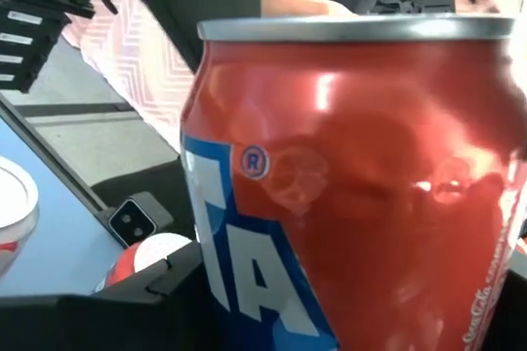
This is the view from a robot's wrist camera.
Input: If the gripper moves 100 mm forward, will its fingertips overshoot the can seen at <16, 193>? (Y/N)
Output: Y.
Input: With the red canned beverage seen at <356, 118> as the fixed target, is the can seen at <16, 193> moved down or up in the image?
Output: up
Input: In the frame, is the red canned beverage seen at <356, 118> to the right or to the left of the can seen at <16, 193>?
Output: right
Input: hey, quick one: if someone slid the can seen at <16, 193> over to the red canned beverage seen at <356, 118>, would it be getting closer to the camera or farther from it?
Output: closer
